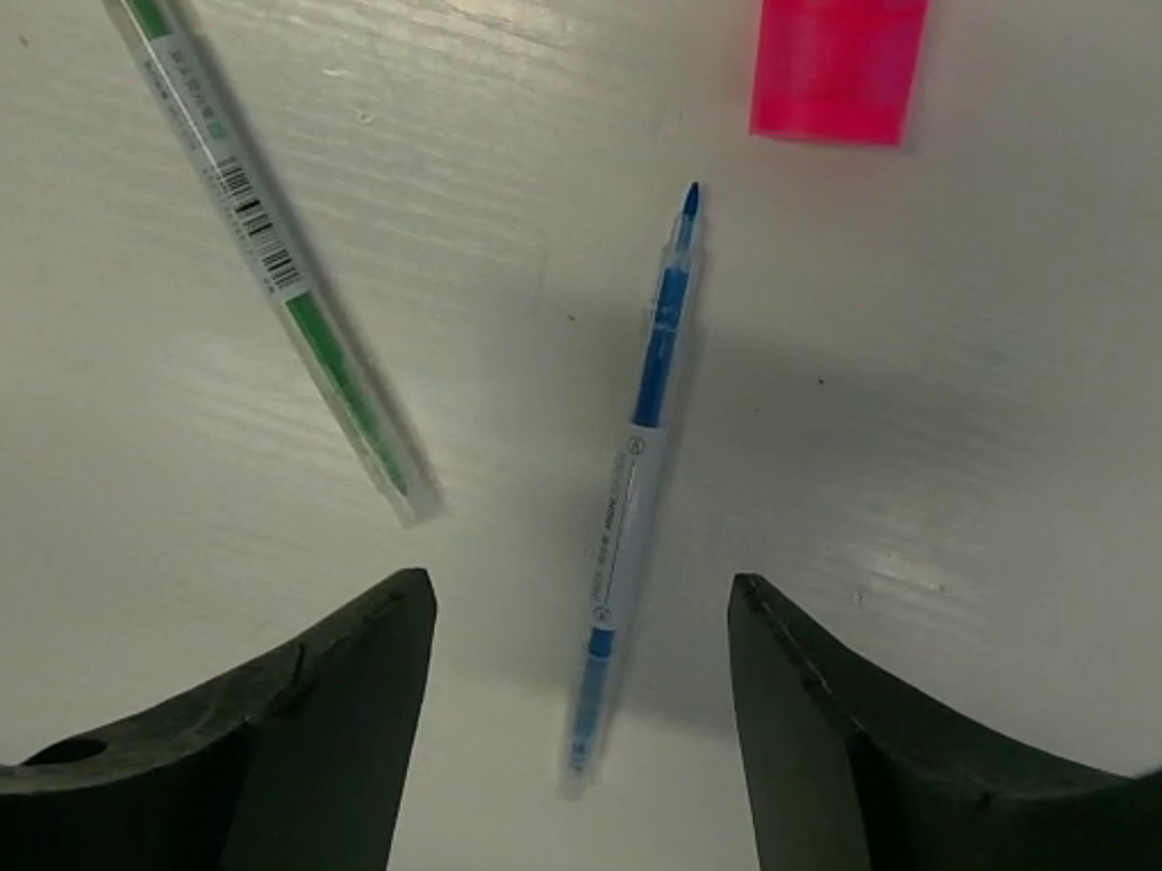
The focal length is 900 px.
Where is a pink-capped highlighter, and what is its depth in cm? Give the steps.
Pixel: (847, 1)
Edge pixels: (762, 28), (920, 45)
Span in the image = √((920 − 762)² + (45 − 28)²) = 159 px
True span ≈ 2.5 cm
Distance from the camera = focal length × true span / span in the image = 900 × 2.5 / 159 = 14.2 cm
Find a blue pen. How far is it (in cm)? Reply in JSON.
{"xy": [628, 517], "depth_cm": 19.1}
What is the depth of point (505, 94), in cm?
15.9
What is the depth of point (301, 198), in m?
0.17
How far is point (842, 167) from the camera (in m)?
0.16
